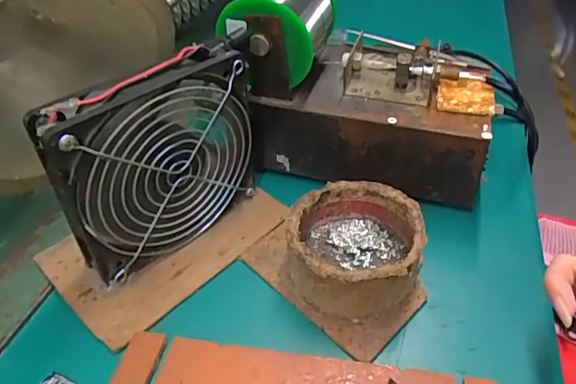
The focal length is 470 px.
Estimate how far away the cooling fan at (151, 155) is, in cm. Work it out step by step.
Endpoints: (25, 128), (249, 35)
Actual span ~ 15.0 cm
Span in the image = sqrt((249 - 25)**2 + (128 - 35)**2) = 243 px
Depth = focal length * actual span / span in the image = 470 * 15.0 / 243 = 29.0 cm
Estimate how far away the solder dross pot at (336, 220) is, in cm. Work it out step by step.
Endpoints: (285, 238), (427, 238)
Actual span ~ 9.0 cm
Span in the image = 427 - 285 = 142 px
Depth = focal length * actual span / span in the image = 470 * 9.0 / 142 = 29.8 cm
